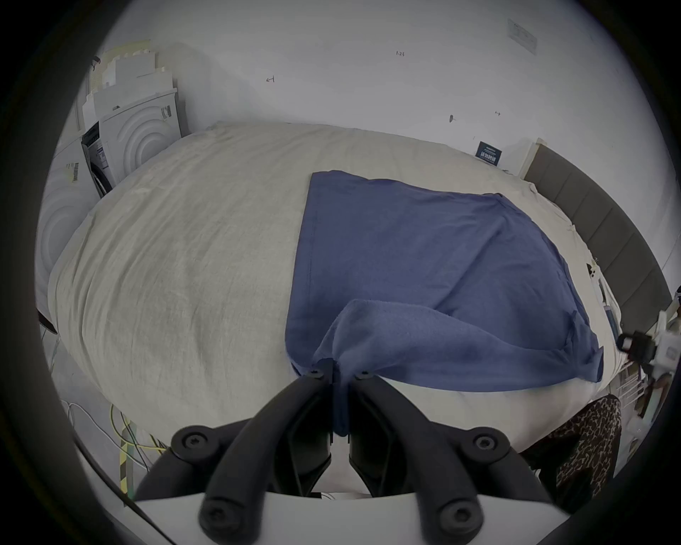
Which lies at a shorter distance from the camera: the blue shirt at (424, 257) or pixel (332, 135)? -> the blue shirt at (424, 257)
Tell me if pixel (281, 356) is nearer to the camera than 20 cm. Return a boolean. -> true
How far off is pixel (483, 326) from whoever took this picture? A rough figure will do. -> around 21 cm
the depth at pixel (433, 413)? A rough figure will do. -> around 15 cm
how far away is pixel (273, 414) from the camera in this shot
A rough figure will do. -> around 6 cm
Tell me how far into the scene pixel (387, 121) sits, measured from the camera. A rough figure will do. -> around 85 cm
